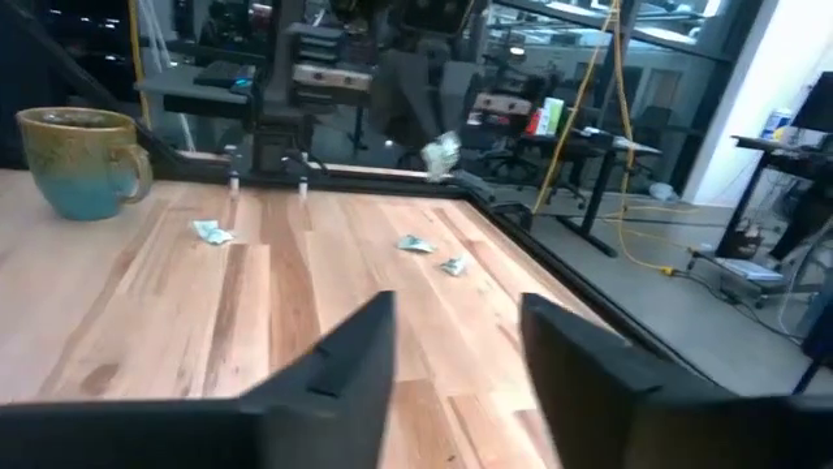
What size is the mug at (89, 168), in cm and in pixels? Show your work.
Physical size ≈ 13.3 cm
Edge pixels: (74, 108), (102, 218)
Apparent size = √((102 - 74)² + (218 - 108)²) = 114 px
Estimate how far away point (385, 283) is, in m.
0.474
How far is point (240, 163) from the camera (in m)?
0.714
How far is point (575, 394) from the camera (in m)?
0.075
